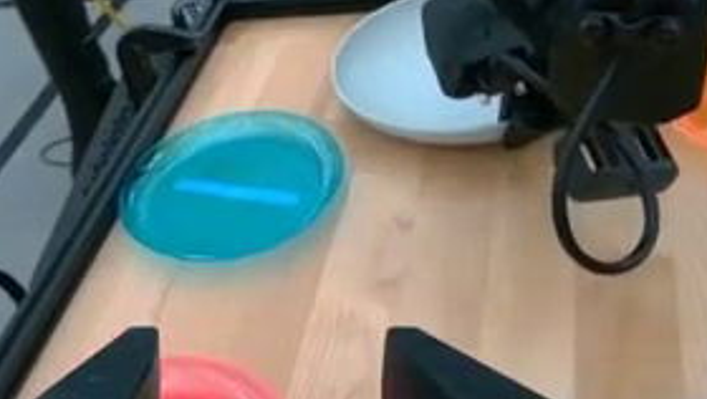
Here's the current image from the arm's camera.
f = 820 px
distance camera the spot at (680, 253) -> 48.7cm
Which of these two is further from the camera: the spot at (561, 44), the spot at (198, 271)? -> the spot at (198, 271)
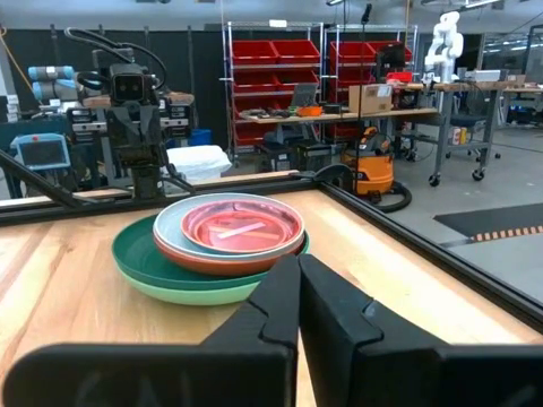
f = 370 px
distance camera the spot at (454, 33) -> 320.2cm
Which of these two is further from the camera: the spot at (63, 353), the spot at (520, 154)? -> the spot at (520, 154)
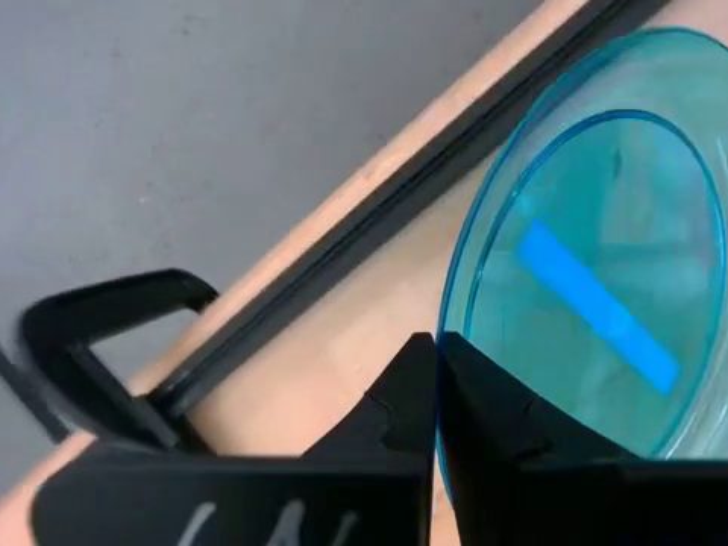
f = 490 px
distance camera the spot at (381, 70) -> 80.6cm
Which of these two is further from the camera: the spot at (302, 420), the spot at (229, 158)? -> the spot at (229, 158)
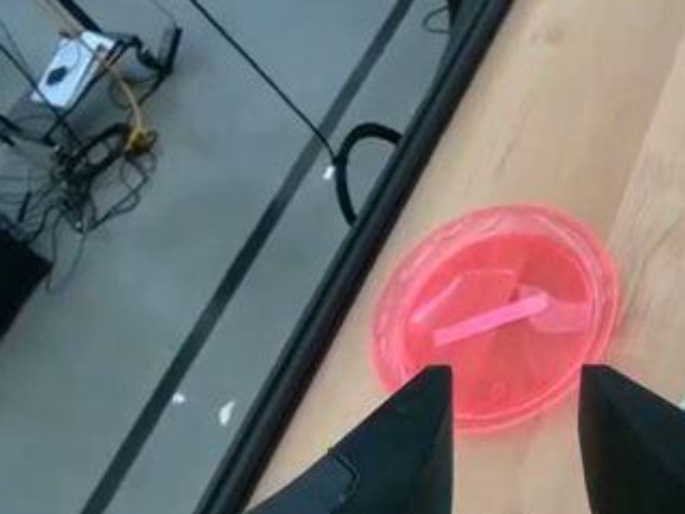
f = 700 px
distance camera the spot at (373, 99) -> 220.6cm
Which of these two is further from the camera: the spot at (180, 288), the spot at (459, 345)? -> the spot at (180, 288)
